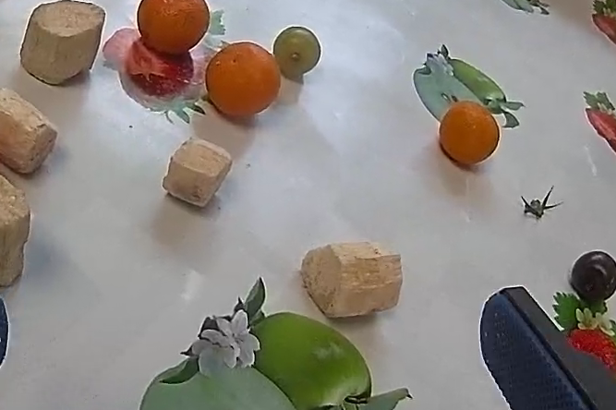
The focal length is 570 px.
If the photo were a map with north at the top, would the beige cube at x=353, y=275 be north of the grey-tan crumbly block at x=60, y=46? Answer: no
Suppose a light puff of air blows the beige cube at x=353, y=275 slightly toward the camera's left. Do the beige cube at x=353, y=275 and the grey-tan crumbly block at x=60, y=46 end up further apart or closer together? Answer: closer together
In the camera's view, should the gripper head left or right to get from the beige cube at x=353, y=275 to the grey-tan crumbly block at x=60, y=46? Answer: left
Using the usual image convention with the origin at the top-left corner, which has a greater row index: the beige cube at x=353, y=275 or the grey-tan crumbly block at x=60, y=46? Answer: the beige cube
